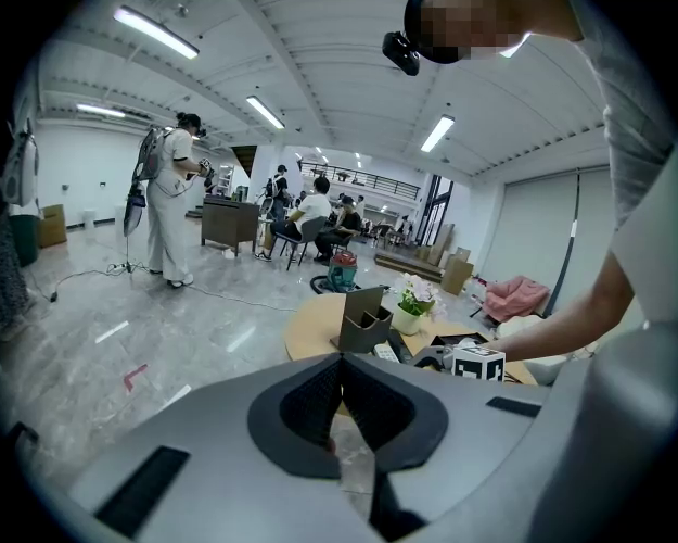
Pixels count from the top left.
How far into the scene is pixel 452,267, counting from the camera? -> 2.99 m
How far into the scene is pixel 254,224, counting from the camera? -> 2.28 m
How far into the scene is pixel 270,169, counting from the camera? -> 3.98 m
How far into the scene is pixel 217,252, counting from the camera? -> 2.05 m
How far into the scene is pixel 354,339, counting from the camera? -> 0.37 m
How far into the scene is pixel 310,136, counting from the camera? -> 3.53 m
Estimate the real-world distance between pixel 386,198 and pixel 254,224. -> 3.82 m
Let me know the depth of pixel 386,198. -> 4.55 m
